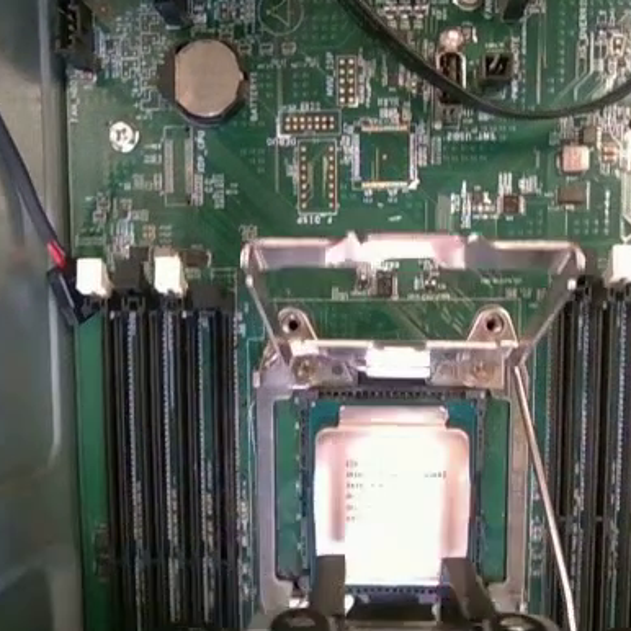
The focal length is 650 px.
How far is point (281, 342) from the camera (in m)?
0.179
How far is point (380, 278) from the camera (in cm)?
18.0
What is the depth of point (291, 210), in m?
0.180
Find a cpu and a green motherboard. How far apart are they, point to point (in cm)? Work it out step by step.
Cpu: pixel (381, 499), depth ≈ 17.8 cm
Green motherboard: pixel (264, 183), depth ≈ 18.0 cm
Gap in the image plane ≈ 9.4 cm
Depth gap = 18.0 - 17.8 = 0.2 cm
Straight-line distance = sqrt(gap in the image plane^2 + depth gap^2) = sqrt(9.4^2 + 0.2^2) = 9.4 cm
